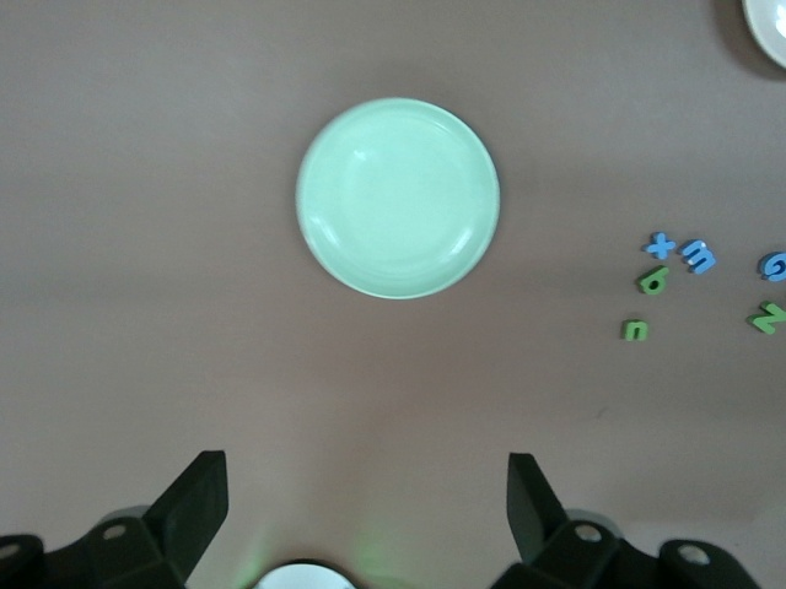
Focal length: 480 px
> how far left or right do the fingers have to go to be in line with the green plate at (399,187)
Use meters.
0.013 meters to the right
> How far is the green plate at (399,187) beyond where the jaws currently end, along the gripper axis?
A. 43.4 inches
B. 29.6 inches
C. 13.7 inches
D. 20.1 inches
C
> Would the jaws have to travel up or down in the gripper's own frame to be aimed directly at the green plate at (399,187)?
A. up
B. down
A
